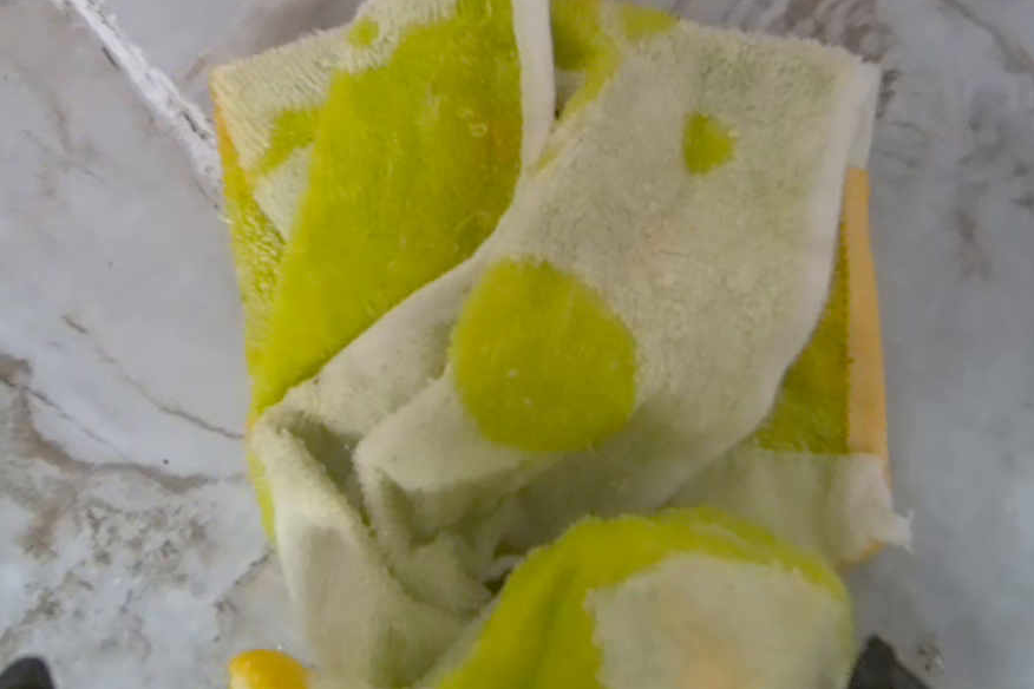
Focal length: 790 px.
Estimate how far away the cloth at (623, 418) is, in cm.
15.2
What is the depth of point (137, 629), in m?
0.181
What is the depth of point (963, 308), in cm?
15.4
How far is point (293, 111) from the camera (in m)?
0.166
